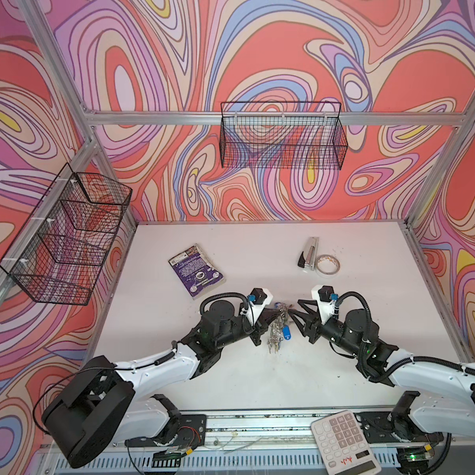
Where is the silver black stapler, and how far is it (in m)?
(307, 259), 1.091 m
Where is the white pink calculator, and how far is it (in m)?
(342, 446), 0.710 m
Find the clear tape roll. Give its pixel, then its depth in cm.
(327, 264), 109.7 cm
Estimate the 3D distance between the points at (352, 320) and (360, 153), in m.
0.669
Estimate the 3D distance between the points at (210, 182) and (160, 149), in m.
0.212
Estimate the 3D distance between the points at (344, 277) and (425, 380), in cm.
53.5
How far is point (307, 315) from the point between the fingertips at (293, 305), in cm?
7.7
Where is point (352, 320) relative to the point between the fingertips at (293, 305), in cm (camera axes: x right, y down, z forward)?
11.1, 0.3, -15.8
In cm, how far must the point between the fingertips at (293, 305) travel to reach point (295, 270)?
30.5
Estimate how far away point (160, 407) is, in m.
0.629
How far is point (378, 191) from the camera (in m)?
1.183
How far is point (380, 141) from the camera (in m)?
1.026
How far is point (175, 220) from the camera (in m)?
1.272
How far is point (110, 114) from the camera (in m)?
0.912
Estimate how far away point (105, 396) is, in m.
0.427
